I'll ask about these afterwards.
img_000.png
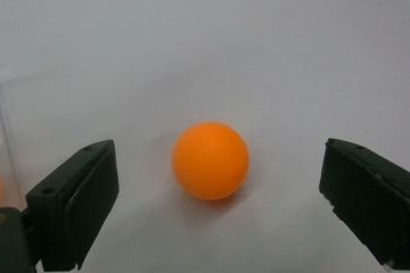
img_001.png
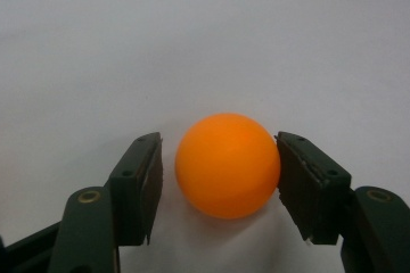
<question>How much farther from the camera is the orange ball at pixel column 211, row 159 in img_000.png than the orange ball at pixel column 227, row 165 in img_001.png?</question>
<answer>4.2cm</answer>
